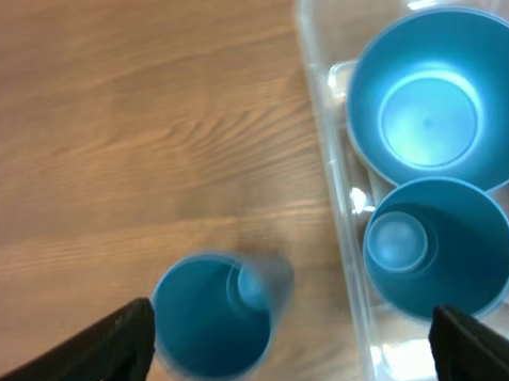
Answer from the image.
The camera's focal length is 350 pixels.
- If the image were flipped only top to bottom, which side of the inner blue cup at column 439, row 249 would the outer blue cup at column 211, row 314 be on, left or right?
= left
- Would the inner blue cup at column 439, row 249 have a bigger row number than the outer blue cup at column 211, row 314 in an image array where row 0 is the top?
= no
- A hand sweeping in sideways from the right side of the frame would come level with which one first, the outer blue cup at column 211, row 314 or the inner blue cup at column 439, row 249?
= the inner blue cup
